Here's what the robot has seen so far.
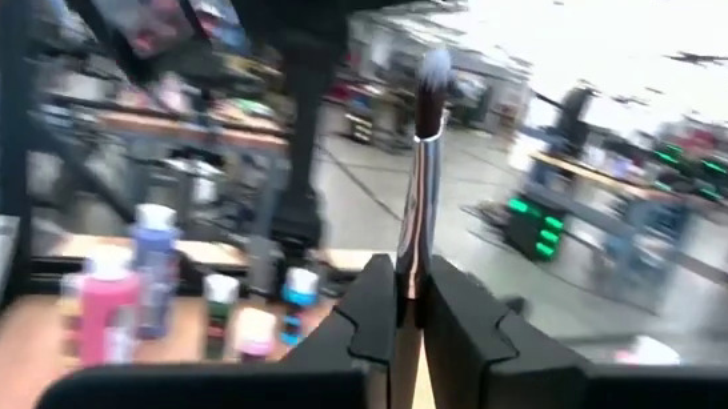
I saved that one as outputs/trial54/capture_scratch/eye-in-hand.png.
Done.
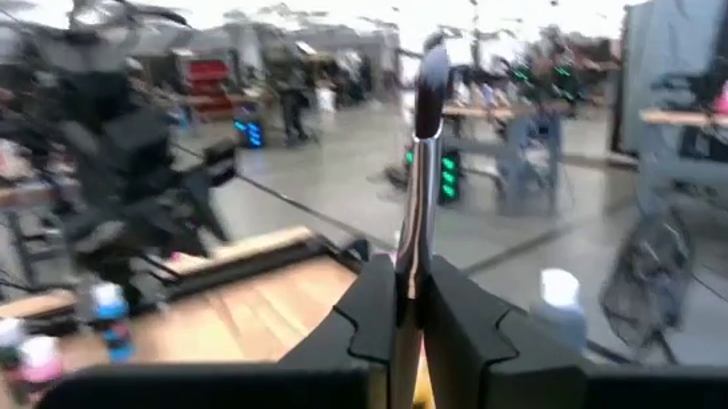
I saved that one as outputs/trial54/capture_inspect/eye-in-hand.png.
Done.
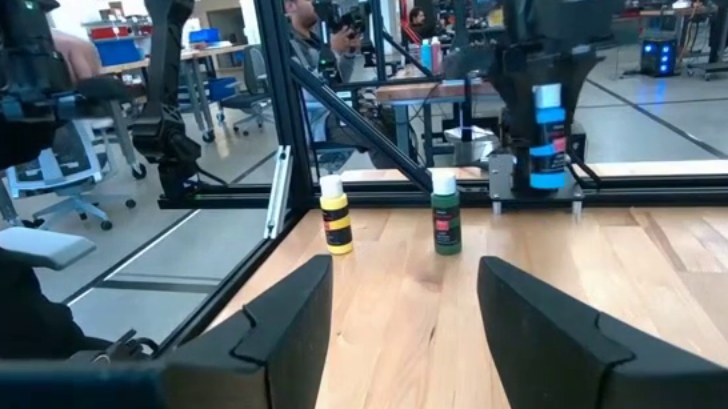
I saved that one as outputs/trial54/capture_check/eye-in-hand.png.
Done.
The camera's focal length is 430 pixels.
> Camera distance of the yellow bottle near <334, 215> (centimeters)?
About 54cm from the camera.
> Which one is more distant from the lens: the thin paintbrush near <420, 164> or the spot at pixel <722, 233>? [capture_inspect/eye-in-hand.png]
The spot at pixel <722, 233> is farther.
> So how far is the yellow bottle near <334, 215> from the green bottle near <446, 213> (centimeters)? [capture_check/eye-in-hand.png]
Approximately 14cm.
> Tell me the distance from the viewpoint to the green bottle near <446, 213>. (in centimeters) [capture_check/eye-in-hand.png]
The camera is 51cm from the green bottle near <446, 213>.
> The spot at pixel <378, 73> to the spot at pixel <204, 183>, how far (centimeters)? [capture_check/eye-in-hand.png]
Approximately 143cm.
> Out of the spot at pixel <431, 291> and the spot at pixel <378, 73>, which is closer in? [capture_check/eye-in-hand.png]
Closer: the spot at pixel <431, 291>
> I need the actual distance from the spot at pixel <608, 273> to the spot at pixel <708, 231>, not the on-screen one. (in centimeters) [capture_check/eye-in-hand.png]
Just about 17cm.
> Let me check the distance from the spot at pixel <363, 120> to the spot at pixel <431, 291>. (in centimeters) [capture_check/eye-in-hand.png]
I'd say 29cm.
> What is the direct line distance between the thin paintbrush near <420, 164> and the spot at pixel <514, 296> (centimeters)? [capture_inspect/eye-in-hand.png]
Somewhere around 236cm.
